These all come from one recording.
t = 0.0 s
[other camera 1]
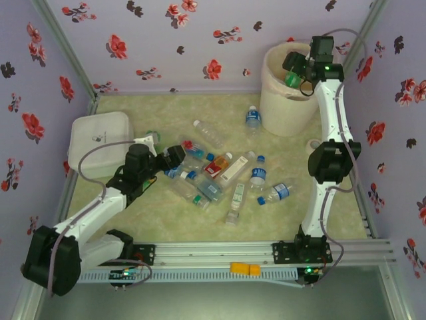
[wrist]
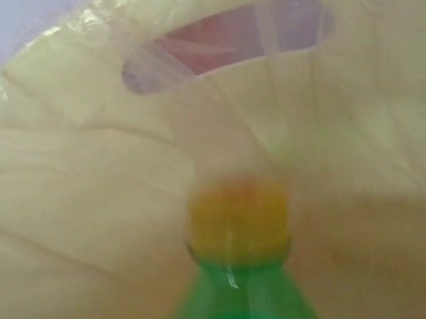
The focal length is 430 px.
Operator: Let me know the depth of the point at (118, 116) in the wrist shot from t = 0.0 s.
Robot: It's 197 millimeters away.
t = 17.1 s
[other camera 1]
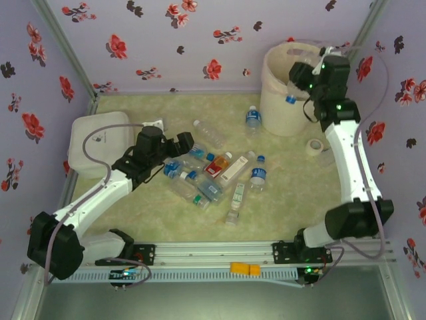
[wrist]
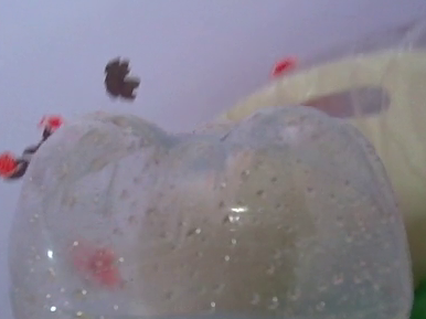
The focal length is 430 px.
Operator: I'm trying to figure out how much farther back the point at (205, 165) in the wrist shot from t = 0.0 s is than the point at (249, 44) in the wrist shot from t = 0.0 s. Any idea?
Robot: 55 millimeters more distance.
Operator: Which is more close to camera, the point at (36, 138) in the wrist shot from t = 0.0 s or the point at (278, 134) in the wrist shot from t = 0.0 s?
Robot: The point at (36, 138) in the wrist shot from t = 0.0 s is closer to the camera.
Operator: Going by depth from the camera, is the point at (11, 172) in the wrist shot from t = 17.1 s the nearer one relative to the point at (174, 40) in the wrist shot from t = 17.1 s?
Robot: No
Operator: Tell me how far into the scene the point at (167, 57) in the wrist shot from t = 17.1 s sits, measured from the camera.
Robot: Its depth is about 396 millimeters.
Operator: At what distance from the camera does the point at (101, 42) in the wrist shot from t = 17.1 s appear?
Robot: Maybe 382 millimeters.
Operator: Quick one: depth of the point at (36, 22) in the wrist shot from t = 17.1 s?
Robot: 368 millimeters or so.
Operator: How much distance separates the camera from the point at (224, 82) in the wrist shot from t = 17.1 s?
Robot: About 414 millimeters.
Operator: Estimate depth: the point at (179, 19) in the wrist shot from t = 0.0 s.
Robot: It's roughly 172 millimeters from the lens.
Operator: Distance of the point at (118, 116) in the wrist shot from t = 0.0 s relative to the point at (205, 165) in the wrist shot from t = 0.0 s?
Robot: Best guess: 62 millimeters.
